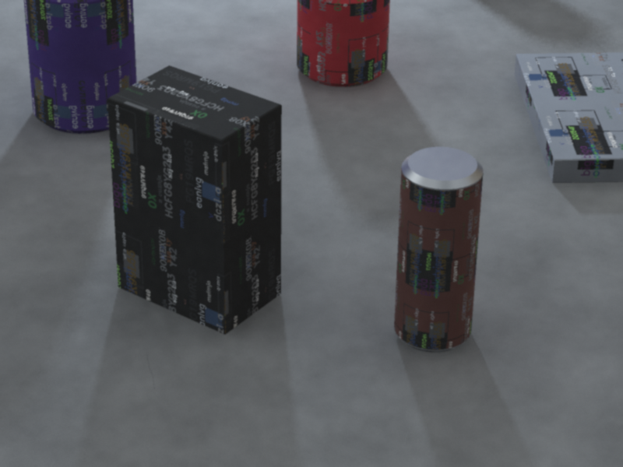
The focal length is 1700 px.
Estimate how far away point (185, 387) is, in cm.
111.7
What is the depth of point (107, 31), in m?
1.37
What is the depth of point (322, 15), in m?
1.46
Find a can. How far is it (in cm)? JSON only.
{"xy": [437, 248], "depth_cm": 110.6}
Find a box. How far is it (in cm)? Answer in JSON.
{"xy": [197, 196], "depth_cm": 112.5}
